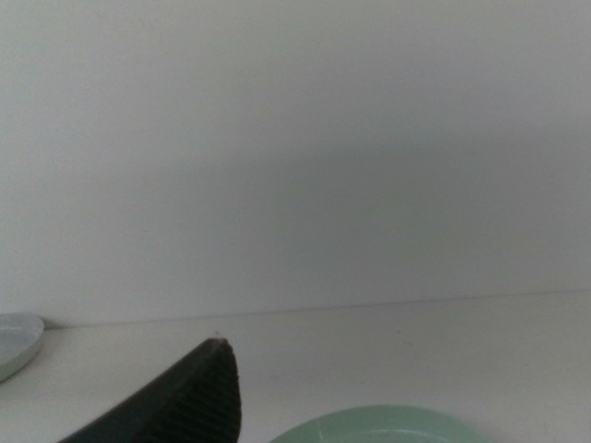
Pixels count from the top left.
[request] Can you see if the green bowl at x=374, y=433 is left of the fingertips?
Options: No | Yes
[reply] Yes
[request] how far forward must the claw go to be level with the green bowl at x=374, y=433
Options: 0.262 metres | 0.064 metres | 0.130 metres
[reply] 0.262 metres
